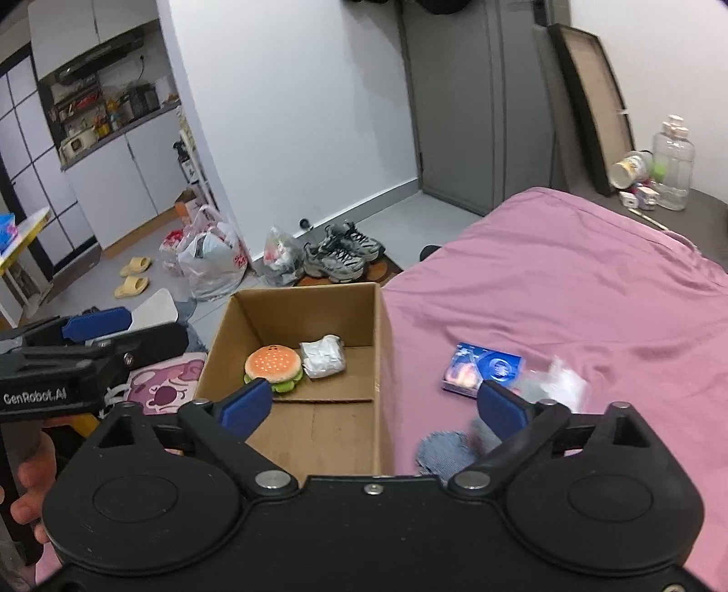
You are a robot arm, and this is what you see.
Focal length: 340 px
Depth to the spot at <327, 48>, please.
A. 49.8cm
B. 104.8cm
B.

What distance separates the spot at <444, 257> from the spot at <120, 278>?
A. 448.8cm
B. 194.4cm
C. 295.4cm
B.

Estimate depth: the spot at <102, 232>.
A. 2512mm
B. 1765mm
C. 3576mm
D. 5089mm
B.

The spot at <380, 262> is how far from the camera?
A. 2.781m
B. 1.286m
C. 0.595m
B.

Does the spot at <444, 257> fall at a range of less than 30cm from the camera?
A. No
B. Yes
A.

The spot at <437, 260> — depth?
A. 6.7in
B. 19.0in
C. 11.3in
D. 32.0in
B.

